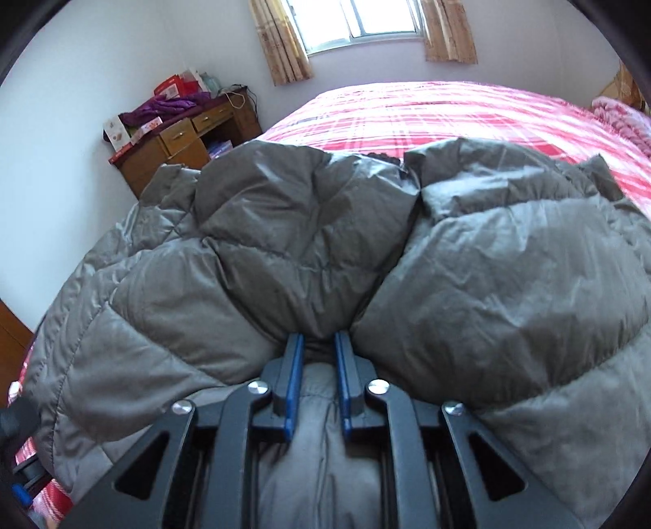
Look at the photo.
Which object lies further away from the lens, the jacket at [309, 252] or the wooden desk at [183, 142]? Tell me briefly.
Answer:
The wooden desk, by depth.
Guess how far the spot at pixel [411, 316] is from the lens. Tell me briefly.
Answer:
Looks like 93 millimeters.
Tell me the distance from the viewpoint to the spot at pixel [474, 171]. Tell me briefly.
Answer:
107 millimeters, roughly.
